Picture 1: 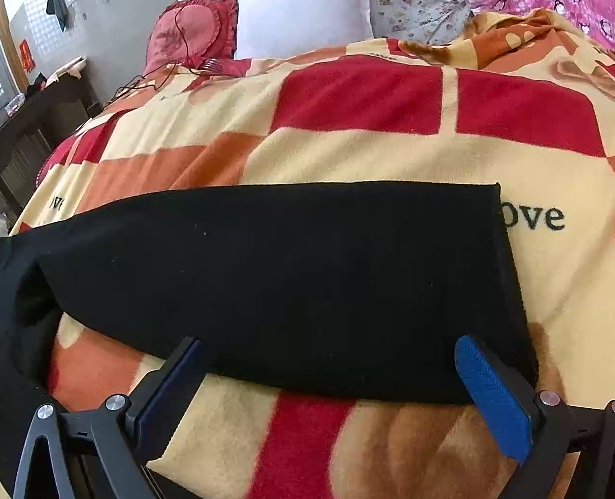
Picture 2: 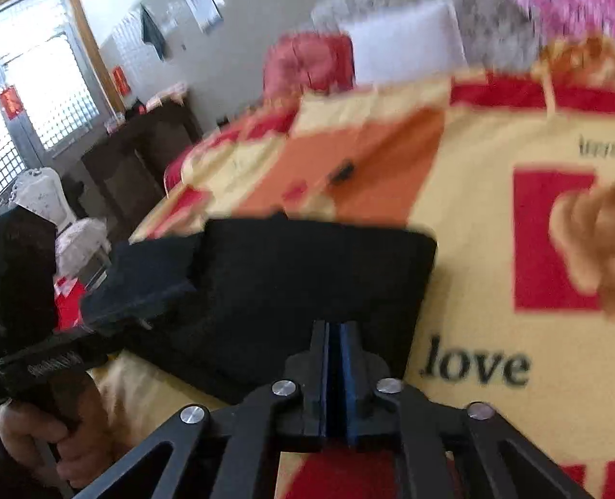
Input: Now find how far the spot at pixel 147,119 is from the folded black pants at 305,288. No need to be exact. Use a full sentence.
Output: The actual distance between the folded black pants at 305,288 and the spot at pixel 147,119 is close to 201 cm.
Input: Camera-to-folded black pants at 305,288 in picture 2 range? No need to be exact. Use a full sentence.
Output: The folded black pants at 305,288 in picture 2 appears at a camera distance of 17 cm.
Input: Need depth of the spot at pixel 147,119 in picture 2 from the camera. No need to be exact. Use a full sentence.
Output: The spot at pixel 147,119 in picture 2 lies at roughly 163 cm from the camera.
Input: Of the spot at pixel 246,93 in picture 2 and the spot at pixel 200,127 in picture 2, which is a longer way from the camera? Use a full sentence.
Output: When the spot at pixel 246,93 in picture 2 and the spot at pixel 200,127 in picture 2 are compared by camera distance, the farther is the spot at pixel 200,127 in picture 2.
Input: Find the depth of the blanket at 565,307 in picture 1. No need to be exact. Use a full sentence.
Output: The camera is separated from the blanket at 565,307 in picture 1 by 10 cm.
